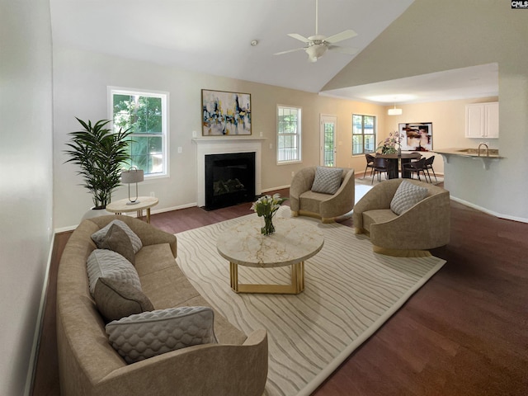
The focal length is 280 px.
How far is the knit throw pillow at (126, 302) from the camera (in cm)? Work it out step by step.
Endpoints: (93, 299), (149, 299)
True size: about 25.3 cm
Size in pixels = 149 - 93 = 56 px
Distance = focal length * true size / size in pixels = 280 * 25.3 / 56 = 126.5 cm
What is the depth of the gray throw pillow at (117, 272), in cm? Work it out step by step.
Endpoints: (86, 271), (137, 271)
True size: about 30.5 cm
Size in pixels = 137 - 86 = 51 px
Distance = focal length * true size / size in pixels = 280 * 30.5 / 51 = 167.5 cm
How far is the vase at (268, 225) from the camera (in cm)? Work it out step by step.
Endpoints: (268, 214), (267, 235)
True size: about 20.7 cm
Size in pixels = sqrt((268 - 267)^2 + (235 - 214)^2) = 21 px
Distance = focal length * true size / size in pixels = 280 * 20.7 / 21 = 276.0 cm
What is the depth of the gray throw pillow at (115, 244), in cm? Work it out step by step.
Endpoints: (99, 245), (135, 264)
True size: about 30.1 cm
Size in pixels = sqrt((135 - 99)^2 + (264 - 245)^2) = 41 px
Distance = focal length * true size / size in pixels = 280 * 30.1 / 41 = 205.6 cm
